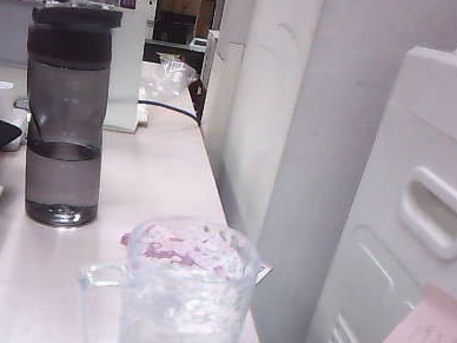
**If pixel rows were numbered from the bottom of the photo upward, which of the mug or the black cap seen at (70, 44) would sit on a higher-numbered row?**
the black cap

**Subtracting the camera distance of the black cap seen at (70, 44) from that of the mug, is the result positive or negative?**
negative

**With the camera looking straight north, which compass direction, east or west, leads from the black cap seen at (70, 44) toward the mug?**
east

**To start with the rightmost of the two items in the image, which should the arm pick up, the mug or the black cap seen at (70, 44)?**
the mug

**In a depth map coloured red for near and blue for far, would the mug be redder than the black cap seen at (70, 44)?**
yes

